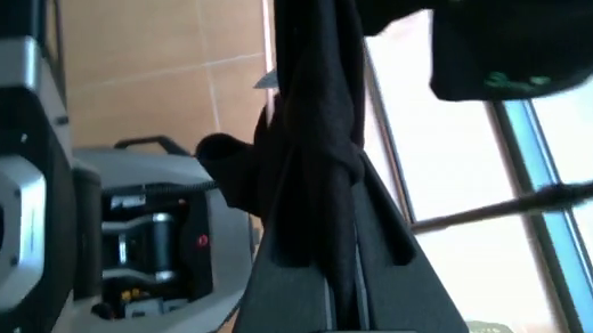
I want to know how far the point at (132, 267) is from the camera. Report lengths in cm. 90.4 centimetres
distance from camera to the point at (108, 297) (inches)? 35.3 inches
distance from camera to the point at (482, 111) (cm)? 124.3 centimetres
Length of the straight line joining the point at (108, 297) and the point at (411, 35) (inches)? 49.1 inches
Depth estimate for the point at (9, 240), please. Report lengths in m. 0.322 metres
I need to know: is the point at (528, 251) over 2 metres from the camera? No
